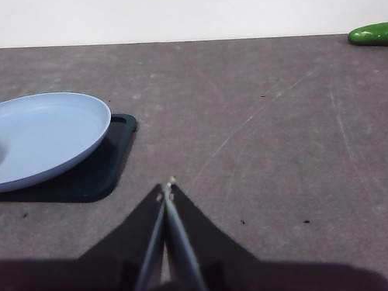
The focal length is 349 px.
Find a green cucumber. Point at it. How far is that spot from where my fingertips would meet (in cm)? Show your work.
Where the fingertips would meet: at (168, 209), depth ≈ 12.3 cm
Green cucumber: at (379, 33), depth ≈ 64.8 cm
Ahead = object depth - fingertip depth = 64.8 - 12.3 = 52.5 cm
Right of the fingertips ≈ 39.2 cm
Down from the fingertips ≈ -19.9 cm
Straight-line distance = sqrt(ahead^2 + right^2 + down^2) = sqrt(52.5^2 + 39.2^2 + (-19.9)^2) = 68.5 cm
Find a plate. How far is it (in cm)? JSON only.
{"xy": [44, 135], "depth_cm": 42.6}
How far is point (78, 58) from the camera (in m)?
0.71
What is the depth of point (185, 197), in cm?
11.4
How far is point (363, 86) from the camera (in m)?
0.51
